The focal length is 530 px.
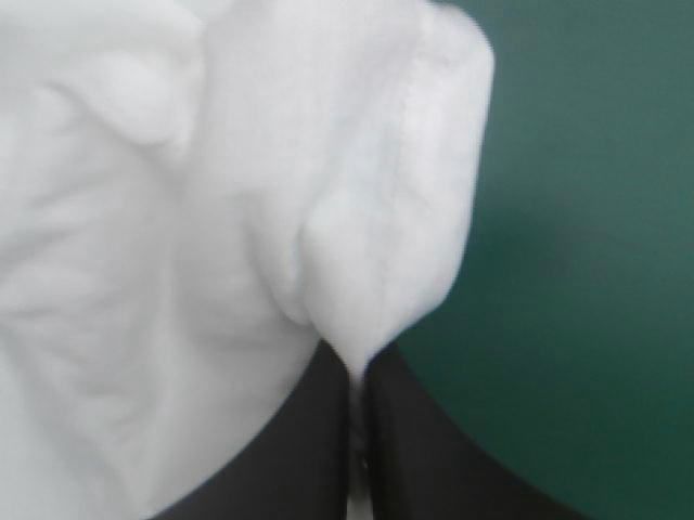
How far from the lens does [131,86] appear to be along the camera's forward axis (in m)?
0.130

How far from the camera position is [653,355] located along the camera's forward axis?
15.3 centimetres

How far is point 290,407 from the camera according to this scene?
0.088 meters

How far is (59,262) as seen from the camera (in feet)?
0.458

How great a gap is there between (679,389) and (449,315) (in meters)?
0.070

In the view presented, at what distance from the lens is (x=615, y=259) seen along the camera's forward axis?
0.146m

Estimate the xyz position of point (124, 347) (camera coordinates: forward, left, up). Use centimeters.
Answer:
(14.6, 6.0, -3.0)

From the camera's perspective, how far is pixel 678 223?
5.58 inches

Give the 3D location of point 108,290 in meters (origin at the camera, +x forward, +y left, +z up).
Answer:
(0.143, 0.063, -0.015)

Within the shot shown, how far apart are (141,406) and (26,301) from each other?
1.62 inches

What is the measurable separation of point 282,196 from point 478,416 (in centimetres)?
9.3

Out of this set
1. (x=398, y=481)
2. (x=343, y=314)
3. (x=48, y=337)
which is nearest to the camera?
(x=398, y=481)

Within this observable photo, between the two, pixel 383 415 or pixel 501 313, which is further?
pixel 501 313

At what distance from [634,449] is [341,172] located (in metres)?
0.124

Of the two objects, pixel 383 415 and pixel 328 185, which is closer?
pixel 383 415

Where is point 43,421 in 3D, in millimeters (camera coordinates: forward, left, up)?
(148, 83, -51)

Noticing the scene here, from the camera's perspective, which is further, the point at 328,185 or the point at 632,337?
the point at 632,337

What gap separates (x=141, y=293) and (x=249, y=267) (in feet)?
0.111

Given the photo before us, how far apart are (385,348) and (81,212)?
0.281 feet

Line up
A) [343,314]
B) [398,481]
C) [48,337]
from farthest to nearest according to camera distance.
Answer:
[48,337] > [343,314] > [398,481]

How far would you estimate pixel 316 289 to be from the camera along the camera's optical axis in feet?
0.397

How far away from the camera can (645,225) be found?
0.468ft

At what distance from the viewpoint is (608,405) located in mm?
159
